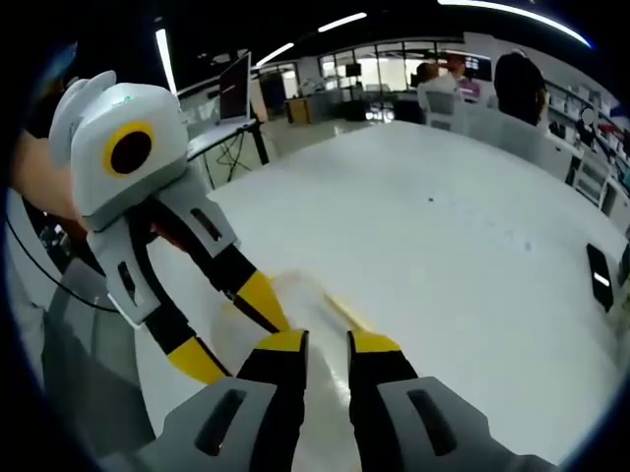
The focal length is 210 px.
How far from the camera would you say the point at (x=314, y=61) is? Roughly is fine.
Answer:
416 cm, roughly.
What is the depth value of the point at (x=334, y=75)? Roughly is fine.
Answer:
About 424 cm.
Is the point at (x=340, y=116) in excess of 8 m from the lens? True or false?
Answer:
false
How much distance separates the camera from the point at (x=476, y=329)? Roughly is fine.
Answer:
17 cm.
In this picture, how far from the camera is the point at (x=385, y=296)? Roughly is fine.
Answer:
23 cm, roughly.
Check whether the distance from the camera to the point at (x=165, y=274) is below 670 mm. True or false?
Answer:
true
